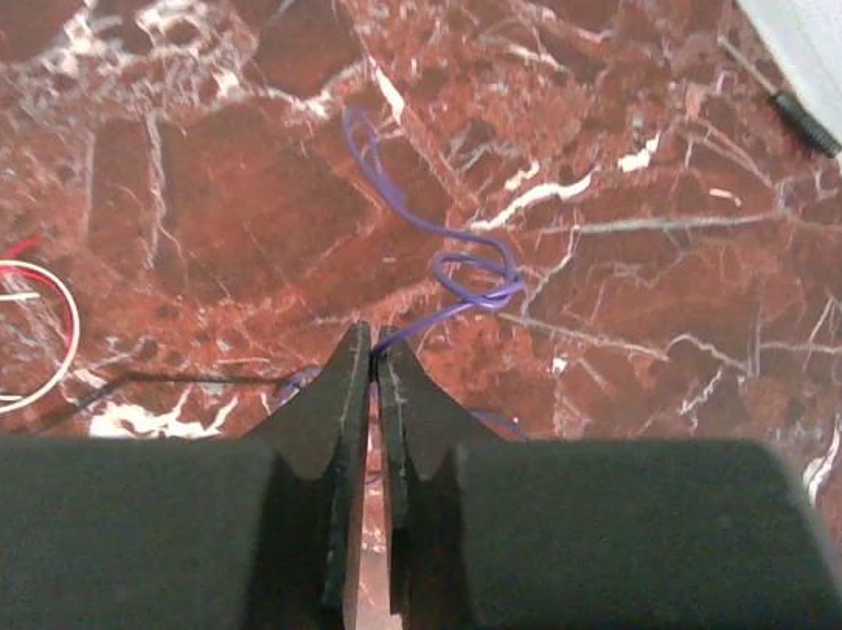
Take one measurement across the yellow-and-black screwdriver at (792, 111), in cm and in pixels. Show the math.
Physical size ≈ 14.4 cm
Opposite edges: (720, 36), (835, 155)
Apparent size = √((835 - 720)² + (155 - 36)²) = 165 px
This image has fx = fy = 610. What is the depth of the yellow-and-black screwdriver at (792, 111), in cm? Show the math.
Distance = focal length × physical size / apparent size = 610 × 14.4 / 165 = 53.2 cm
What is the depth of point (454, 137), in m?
0.451
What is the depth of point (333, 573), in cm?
6.1
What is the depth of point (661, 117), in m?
0.505
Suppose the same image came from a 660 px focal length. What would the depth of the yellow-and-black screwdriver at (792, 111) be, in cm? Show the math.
Distance = focal length × physical size / apparent size = 660 × 14.4 / 165 = 57.6 cm
